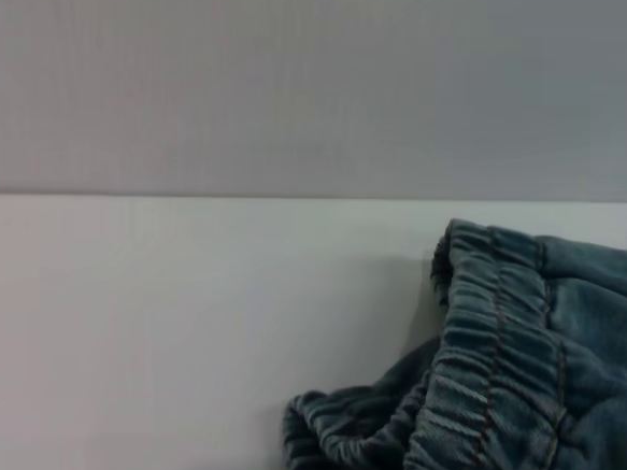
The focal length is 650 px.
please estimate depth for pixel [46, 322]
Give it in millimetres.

Approximately 268 mm

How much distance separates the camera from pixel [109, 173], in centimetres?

Approximately 31.5 cm

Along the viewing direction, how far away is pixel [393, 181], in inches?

Approximately 13.4 in

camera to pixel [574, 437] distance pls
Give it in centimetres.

Approximately 18.9 cm

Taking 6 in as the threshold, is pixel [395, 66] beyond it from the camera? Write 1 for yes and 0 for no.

1

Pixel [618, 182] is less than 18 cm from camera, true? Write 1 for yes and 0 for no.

0

